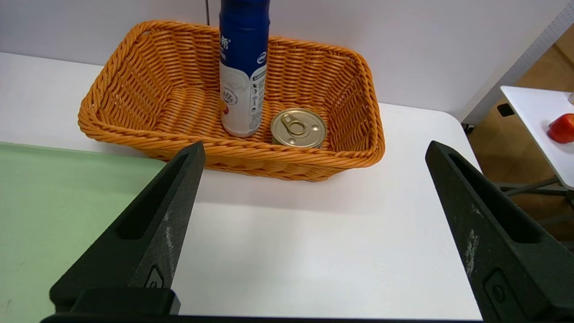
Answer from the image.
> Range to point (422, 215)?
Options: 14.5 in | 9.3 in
14.5 in
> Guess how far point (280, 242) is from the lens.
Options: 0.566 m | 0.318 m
0.318 m
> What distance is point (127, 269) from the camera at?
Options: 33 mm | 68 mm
68 mm
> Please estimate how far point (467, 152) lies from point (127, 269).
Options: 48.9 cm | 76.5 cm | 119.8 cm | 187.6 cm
48.9 cm
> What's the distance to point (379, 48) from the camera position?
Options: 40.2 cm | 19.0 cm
40.2 cm
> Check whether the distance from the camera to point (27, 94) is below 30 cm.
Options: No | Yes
No
